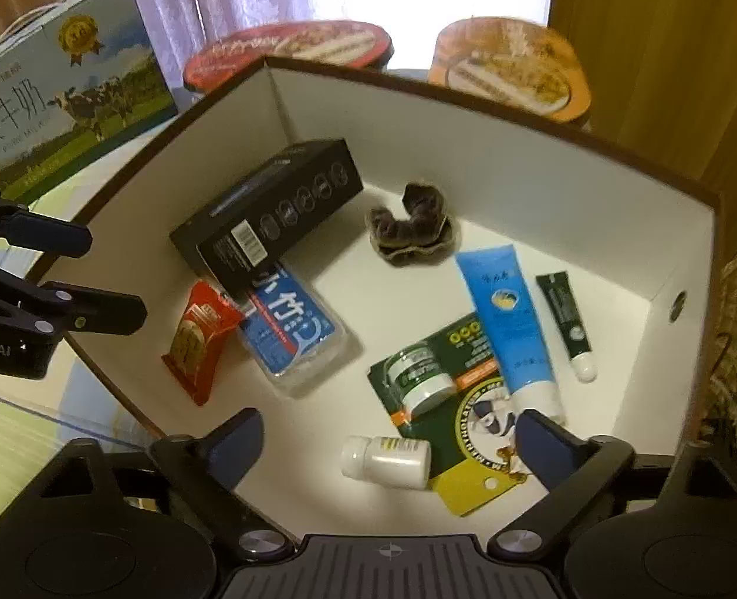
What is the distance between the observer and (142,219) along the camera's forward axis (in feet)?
0.92

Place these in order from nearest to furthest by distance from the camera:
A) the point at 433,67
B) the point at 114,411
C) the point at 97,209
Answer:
the point at 97,209 → the point at 114,411 → the point at 433,67

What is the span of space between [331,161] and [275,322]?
0.12m

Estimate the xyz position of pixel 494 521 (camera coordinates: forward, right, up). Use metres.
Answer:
(0.223, 0.072, -0.128)

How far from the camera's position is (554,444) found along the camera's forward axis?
0.359 ft

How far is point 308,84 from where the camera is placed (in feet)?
1.01

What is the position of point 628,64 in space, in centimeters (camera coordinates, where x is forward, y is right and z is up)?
(41.0, 31.2, 29.0)

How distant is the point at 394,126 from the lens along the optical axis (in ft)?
0.97

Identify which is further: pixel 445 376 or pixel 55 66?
pixel 55 66

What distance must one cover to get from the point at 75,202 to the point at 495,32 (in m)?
0.49

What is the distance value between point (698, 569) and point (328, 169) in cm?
29.8

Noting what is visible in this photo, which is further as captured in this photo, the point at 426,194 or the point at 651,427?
the point at 426,194

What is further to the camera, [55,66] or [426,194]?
[55,66]

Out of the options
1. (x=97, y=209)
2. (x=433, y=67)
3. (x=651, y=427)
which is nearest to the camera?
(x=651, y=427)

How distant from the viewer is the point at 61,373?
1.017 ft

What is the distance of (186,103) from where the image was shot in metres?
0.49

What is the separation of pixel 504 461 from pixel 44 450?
35.2 cm

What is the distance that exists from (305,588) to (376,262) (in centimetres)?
28.8

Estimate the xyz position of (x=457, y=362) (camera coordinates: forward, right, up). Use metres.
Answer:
(0.278, 0.058, -0.041)

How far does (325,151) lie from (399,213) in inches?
3.36

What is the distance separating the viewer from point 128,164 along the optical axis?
0.827 feet

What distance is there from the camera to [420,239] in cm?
30.3

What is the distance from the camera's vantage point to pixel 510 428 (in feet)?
0.82
